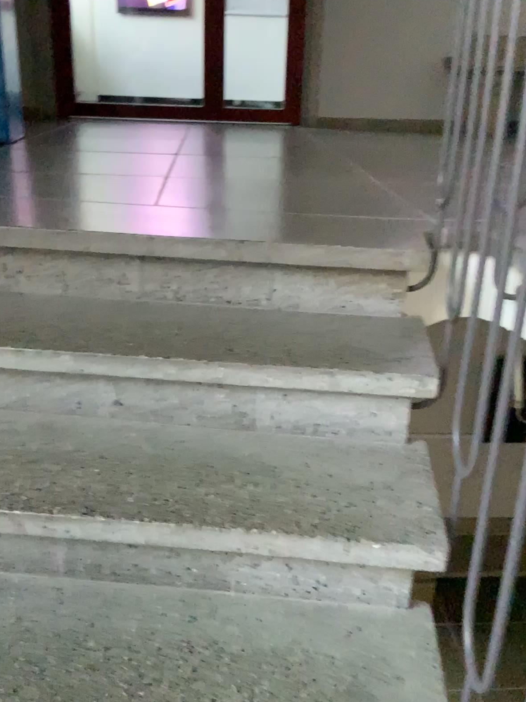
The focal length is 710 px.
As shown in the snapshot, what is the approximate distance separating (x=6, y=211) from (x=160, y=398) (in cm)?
82

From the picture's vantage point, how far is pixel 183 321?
1588 millimetres

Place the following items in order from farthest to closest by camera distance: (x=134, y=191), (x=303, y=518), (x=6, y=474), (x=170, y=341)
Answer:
(x=134, y=191) → (x=170, y=341) → (x=6, y=474) → (x=303, y=518)

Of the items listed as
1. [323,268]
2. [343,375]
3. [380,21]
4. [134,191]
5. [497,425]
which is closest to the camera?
[497,425]

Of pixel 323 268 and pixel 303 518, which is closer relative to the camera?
pixel 303 518

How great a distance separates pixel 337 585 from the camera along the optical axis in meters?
1.21

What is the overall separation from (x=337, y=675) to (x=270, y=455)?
1.40 ft

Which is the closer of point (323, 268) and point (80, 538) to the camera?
point (80, 538)

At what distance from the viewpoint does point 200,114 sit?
16.3 ft

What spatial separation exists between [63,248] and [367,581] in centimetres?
101

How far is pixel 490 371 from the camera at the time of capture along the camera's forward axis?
1054mm

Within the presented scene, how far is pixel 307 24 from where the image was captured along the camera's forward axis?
476 centimetres

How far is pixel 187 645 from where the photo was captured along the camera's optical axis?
1121 millimetres

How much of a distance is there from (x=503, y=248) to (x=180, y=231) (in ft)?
2.65

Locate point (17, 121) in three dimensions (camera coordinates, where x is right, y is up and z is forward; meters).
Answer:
(-1.10, 1.02, 3.20)

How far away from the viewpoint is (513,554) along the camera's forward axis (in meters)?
0.85

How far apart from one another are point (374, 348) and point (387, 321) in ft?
0.45

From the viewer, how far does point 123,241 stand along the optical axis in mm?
1618

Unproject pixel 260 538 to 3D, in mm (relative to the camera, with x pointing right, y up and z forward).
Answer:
(-4, -305, 1153)

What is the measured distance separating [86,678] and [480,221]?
0.92 meters

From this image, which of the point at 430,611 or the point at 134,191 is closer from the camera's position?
the point at 430,611

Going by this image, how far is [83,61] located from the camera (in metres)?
4.86

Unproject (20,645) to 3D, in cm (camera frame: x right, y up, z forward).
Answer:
(-38, -46, 111)
